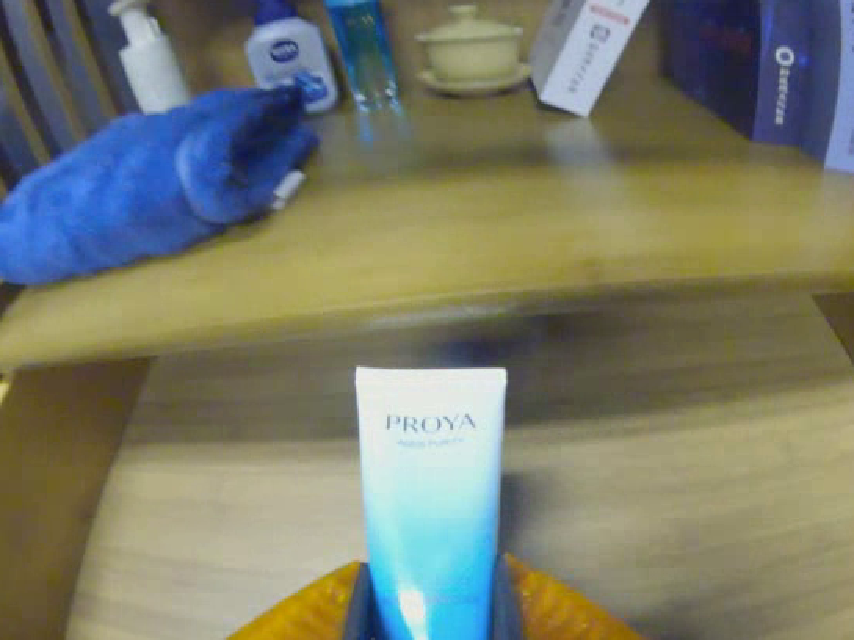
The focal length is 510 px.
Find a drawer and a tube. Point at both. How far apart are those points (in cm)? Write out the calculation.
Drawer: pixel (519, 496), depth ≈ 24.1 cm
Tube: pixel (428, 529), depth ≈ 12.2 cm
Offset in the image plane ≈ 4.9 cm
Depth offset = 24.1 - 12.2 = 11.9 cm
Distance = √(offset in the image plane² + depth offset²) = √(4.9² + 11.9²) = 12.9 cm
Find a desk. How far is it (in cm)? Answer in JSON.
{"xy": [519, 245], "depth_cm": 18.8}
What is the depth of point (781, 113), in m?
0.211
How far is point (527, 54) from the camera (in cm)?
35.7
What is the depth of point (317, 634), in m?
0.099
